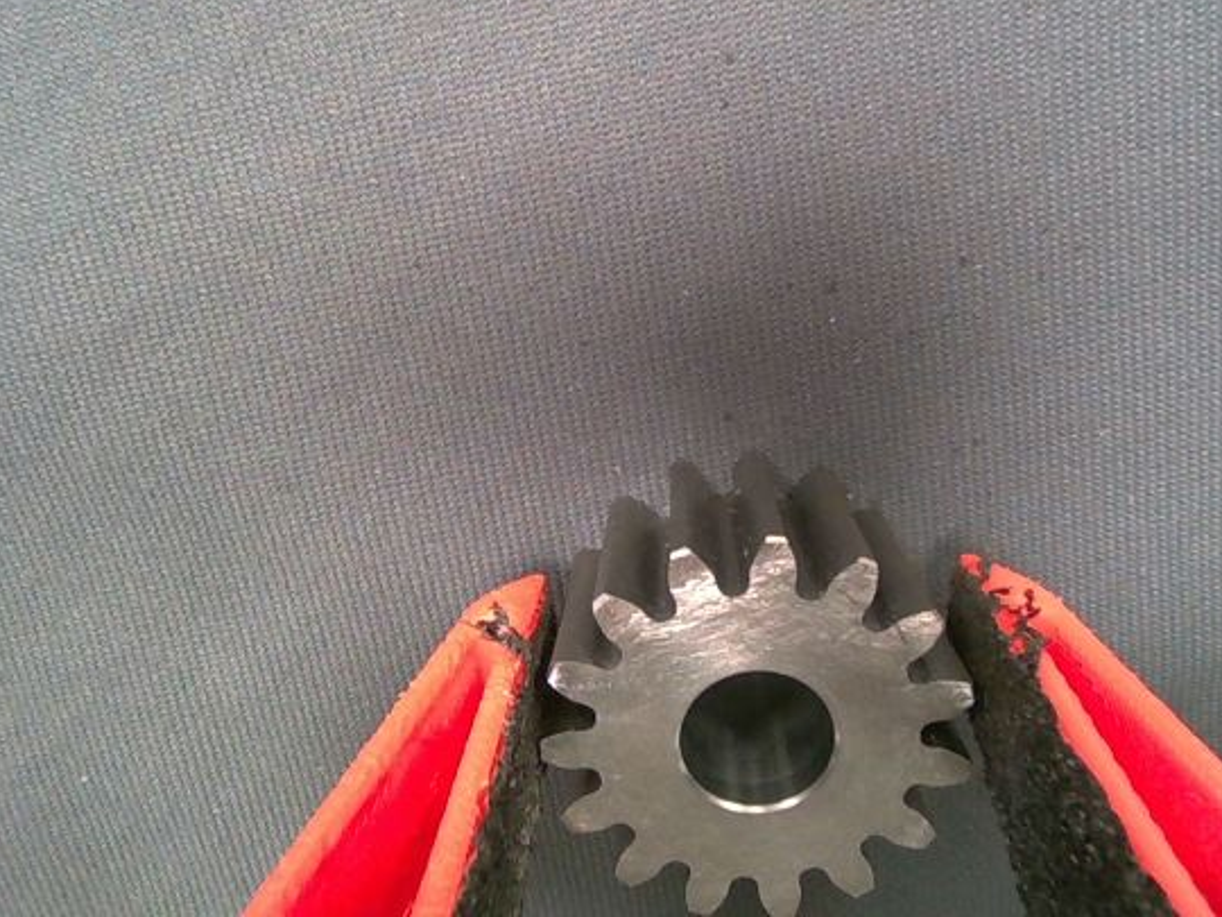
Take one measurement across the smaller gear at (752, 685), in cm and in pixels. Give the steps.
True size ≈ 3.8 cm
Opposite edges: (550, 673), (968, 698)
Size in pixels = √((968 − 550)² + (698 − 673)²) = 419 px
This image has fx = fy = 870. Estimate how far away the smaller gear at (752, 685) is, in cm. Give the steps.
Depth = focal length × true size / size in pixels = 870 × 3.8 / 419 = 7.9 cm
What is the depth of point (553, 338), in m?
0.101
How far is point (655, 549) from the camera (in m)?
0.088
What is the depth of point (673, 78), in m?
0.095
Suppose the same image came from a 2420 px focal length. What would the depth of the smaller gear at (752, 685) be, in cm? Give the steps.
Depth = focal length × true size / size in pixels = 2420 × 3.8 / 419 = 21.9 cm
